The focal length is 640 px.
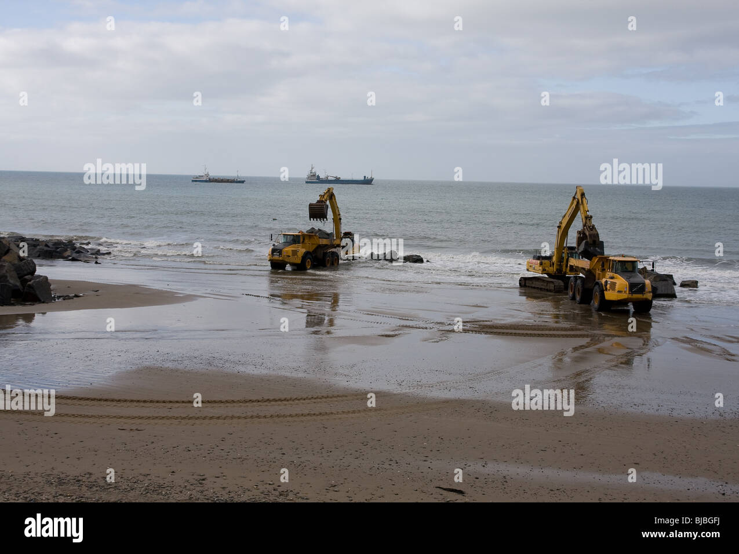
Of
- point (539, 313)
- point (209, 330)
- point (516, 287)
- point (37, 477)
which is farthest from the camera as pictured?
point (516, 287)

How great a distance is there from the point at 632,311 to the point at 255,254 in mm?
26333

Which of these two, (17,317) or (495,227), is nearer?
(17,317)

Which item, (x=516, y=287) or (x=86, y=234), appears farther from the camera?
(x=86, y=234)

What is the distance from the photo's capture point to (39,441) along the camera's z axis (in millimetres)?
8808

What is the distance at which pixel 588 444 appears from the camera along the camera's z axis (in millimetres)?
9417

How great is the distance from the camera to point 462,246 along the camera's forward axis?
161ft

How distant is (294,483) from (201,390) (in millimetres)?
4532

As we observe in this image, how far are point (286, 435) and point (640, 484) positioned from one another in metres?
4.81

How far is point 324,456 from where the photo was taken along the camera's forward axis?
8604 mm

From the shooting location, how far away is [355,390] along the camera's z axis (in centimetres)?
1187

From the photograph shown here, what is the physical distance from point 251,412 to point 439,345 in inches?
267

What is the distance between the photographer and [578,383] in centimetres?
1314

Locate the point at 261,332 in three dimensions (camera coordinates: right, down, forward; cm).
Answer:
(-289, 148, 1715)

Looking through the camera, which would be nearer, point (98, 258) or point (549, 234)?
point (98, 258)

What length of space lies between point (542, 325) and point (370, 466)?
12641mm

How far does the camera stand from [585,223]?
25.4 m

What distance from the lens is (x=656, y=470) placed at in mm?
8500

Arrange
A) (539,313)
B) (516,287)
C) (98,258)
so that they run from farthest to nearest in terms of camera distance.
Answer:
(98,258), (516,287), (539,313)

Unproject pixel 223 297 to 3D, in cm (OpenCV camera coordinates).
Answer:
(-527, 74, 2321)

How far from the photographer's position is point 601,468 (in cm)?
847

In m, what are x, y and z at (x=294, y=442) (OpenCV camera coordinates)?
(-1.06, 2.35, 9.12)
